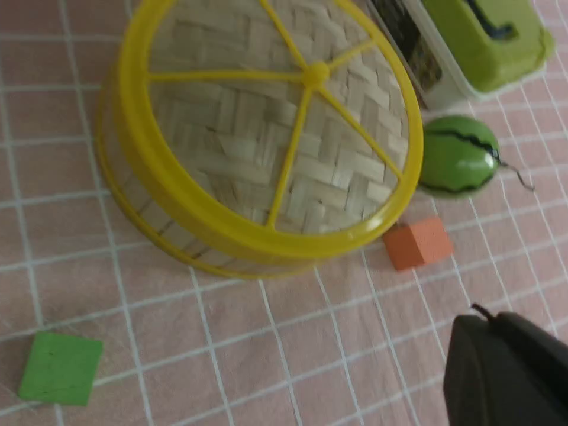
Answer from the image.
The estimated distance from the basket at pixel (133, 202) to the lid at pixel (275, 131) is 9.9 cm.
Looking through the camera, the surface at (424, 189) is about 47.1 cm away.
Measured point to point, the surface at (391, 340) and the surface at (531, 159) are 30.5 cm apart.
